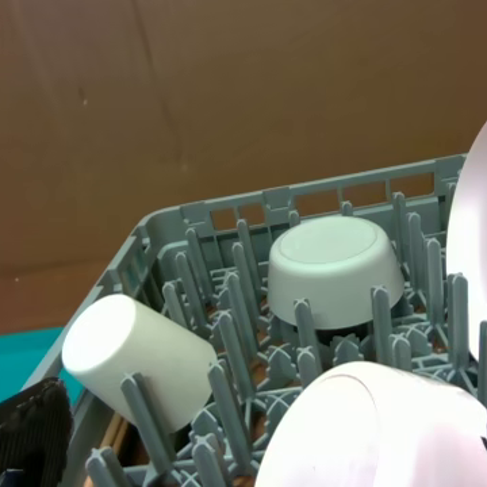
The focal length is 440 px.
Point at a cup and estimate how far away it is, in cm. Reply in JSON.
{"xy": [133, 355], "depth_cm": 27.2}
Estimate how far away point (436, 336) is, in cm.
36.3
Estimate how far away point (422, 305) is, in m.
0.400
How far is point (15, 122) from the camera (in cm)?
57.3
